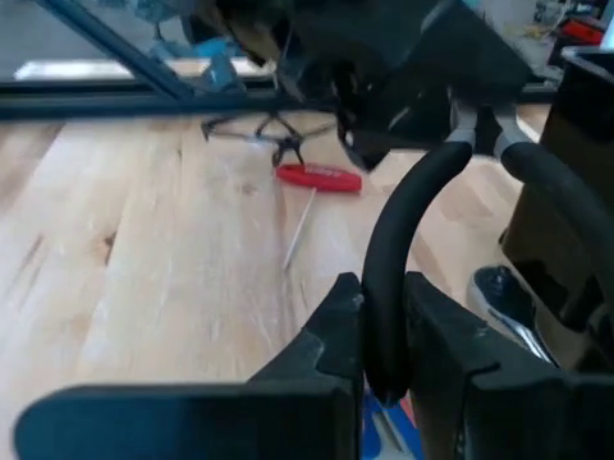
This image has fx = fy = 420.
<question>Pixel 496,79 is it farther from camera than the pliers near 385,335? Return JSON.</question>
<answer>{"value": true}</answer>
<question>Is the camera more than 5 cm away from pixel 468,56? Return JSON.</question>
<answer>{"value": true}</answer>
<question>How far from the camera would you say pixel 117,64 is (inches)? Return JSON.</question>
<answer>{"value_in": 22.0}</answer>
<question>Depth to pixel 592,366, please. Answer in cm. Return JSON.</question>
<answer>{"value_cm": 18.5}</answer>
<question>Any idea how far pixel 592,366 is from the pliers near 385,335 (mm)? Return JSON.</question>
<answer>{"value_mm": 155}</answer>
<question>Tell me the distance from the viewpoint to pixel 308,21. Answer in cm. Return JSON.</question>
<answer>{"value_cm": 13.5}</answer>
